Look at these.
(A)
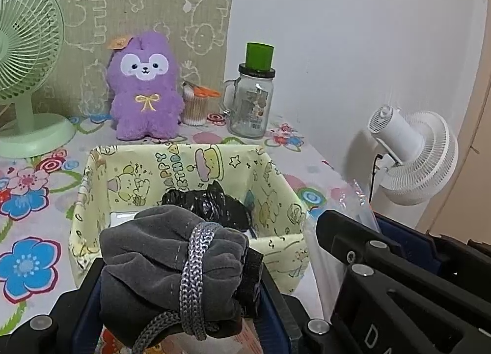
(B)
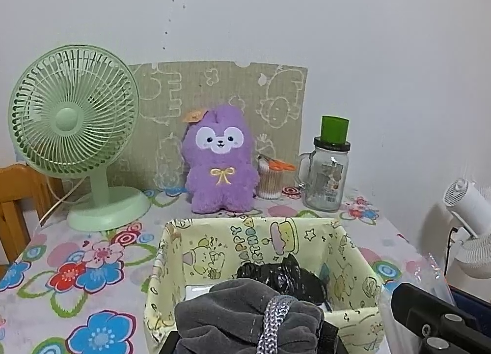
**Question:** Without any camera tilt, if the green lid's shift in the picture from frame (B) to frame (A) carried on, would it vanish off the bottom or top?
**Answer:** top

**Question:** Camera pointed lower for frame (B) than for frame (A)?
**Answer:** no

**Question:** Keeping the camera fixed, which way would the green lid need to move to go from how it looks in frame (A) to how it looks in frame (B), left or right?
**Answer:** right

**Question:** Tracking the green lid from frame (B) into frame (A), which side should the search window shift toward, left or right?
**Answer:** left

